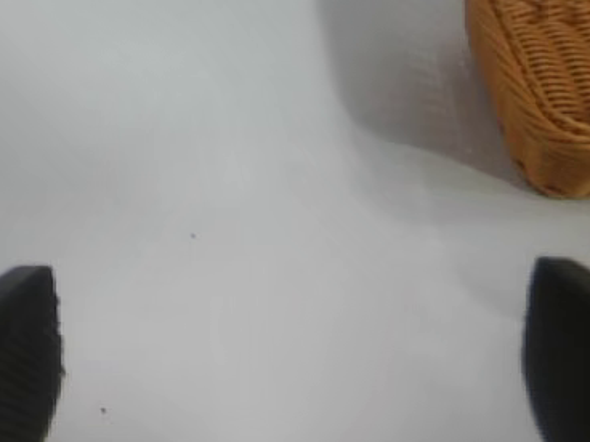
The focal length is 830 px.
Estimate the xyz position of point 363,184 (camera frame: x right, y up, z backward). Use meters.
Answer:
(0.037, 0.020, -0.452)

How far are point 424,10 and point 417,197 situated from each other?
15.1cm

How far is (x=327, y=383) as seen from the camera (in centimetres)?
38.9

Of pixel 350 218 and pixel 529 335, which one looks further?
pixel 350 218

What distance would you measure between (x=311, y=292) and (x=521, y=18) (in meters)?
0.231

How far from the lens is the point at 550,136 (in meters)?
0.372

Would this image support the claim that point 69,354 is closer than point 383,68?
Yes

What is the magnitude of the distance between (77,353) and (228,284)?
0.252ft

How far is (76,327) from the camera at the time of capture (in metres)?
0.396

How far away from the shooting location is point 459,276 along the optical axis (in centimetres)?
42.5

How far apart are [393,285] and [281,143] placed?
105mm

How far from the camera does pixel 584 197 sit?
44.4cm

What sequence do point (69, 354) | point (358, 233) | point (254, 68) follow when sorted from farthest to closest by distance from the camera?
point (254, 68) > point (358, 233) > point (69, 354)

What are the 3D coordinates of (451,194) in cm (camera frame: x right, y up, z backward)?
(8.5, 1.5, -45.2)

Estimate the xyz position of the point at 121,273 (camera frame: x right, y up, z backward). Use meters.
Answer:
(-0.086, -0.025, -0.413)

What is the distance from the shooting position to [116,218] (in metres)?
0.429

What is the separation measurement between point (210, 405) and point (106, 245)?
0.325 ft

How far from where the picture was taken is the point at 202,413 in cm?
37.8

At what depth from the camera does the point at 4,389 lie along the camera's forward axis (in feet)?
0.344

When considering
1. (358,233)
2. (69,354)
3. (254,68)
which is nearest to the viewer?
(69,354)

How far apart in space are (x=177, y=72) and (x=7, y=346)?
1.304ft

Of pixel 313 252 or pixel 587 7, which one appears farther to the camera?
pixel 587 7

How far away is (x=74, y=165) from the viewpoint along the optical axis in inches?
17.55
